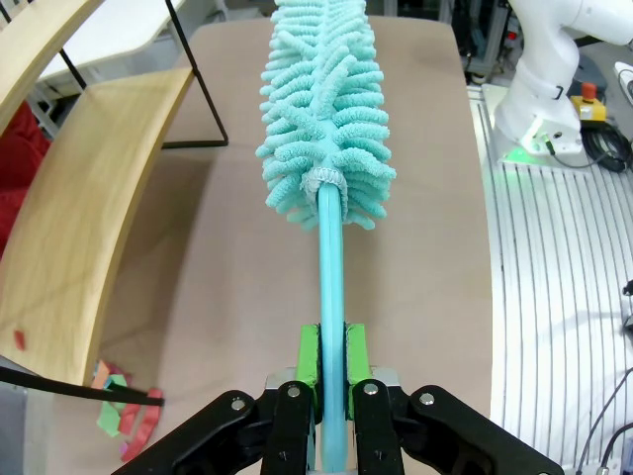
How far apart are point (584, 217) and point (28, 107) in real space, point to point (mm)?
About 1173 millimetres.
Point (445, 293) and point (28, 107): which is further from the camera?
Point (28, 107).
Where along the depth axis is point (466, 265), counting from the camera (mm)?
About 433 millimetres.
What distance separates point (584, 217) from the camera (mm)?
About 589 millimetres.
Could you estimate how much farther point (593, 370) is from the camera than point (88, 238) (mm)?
About 155 millimetres.
